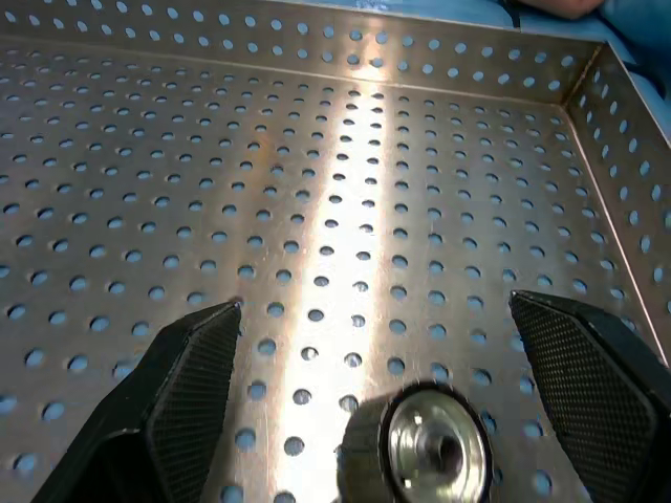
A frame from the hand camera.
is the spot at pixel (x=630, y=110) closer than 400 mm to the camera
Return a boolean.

True

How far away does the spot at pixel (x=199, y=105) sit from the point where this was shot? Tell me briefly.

The camera is 236 mm from the spot at pixel (x=199, y=105).

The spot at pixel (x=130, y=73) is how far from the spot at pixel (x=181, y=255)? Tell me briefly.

Roughly 148 mm.

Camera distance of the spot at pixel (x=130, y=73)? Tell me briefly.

It's about 249 mm away.

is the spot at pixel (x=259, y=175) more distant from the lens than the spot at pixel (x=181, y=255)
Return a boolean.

True

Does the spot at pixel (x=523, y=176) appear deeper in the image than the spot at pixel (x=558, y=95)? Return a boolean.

False

